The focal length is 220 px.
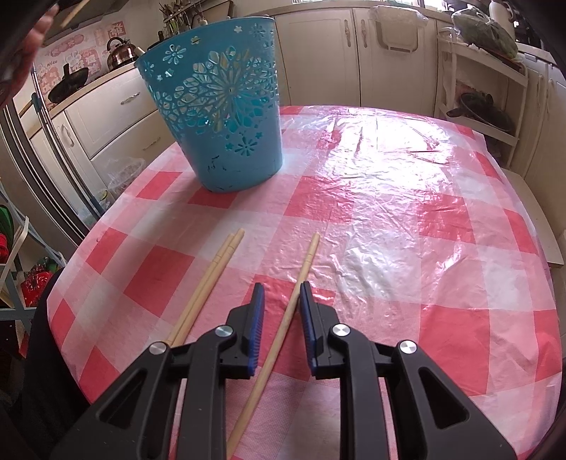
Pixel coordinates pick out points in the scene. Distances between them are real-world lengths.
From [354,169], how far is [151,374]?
224mm

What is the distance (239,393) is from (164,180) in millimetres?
272

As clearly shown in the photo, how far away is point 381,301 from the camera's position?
11.7 centimetres

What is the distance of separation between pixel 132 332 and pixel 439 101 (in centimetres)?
118.7

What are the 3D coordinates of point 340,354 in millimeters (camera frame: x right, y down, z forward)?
(21, 44, 71)

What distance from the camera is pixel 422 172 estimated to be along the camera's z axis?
18.7cm

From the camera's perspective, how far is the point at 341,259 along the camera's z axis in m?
0.143

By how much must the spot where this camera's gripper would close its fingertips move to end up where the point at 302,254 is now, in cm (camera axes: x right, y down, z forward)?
(1.2, -2.5, 2.2)

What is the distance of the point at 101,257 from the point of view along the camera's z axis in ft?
0.607

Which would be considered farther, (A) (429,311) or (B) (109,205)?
(B) (109,205)

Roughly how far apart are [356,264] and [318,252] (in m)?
0.028

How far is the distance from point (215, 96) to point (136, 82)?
1298mm

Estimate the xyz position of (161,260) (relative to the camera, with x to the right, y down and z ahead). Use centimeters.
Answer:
(-10.7, 2.1, 16.9)

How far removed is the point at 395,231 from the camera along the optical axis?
5.84 inches

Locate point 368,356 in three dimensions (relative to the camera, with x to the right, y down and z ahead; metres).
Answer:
(0.030, 0.041, 0.063)

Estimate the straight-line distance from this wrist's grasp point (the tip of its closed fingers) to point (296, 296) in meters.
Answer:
0.007

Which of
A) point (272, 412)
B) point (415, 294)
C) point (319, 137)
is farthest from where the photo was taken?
point (319, 137)

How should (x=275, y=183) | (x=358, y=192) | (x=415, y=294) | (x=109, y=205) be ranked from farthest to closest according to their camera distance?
(x=109, y=205) → (x=275, y=183) → (x=358, y=192) → (x=415, y=294)

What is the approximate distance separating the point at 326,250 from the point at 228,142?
0.120m

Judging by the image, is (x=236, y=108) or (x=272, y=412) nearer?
(x=272, y=412)

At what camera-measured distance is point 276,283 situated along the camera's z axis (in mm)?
140

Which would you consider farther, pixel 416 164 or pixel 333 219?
pixel 416 164

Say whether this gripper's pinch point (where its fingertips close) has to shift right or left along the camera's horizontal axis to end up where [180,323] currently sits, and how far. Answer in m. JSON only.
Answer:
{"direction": "left", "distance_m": 0.071}

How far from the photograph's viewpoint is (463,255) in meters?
0.120

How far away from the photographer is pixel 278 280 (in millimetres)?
141

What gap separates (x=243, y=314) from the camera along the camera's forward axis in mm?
94

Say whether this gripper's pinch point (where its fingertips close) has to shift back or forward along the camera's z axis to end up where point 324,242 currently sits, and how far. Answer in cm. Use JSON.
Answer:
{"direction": "forward", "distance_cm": 2.5}
